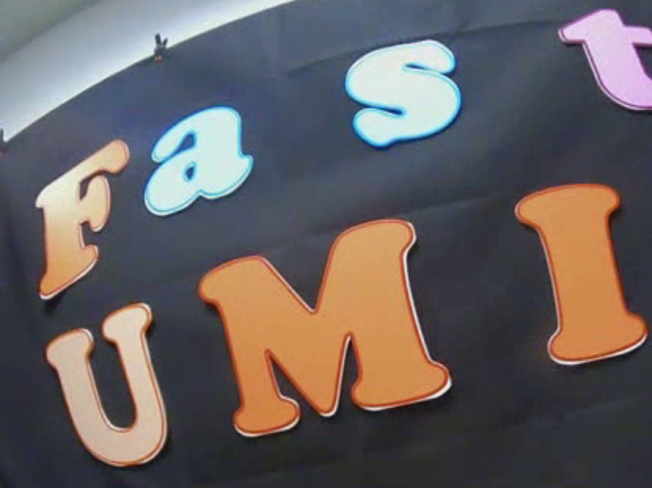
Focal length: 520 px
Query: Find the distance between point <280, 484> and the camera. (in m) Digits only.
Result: 0.687
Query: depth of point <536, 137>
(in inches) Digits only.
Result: 27.9
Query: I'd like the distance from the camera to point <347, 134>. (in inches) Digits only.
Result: 31.0
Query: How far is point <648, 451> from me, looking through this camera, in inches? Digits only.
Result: 21.7
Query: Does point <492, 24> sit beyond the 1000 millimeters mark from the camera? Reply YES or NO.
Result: NO
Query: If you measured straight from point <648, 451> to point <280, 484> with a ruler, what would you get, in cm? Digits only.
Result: 56.6
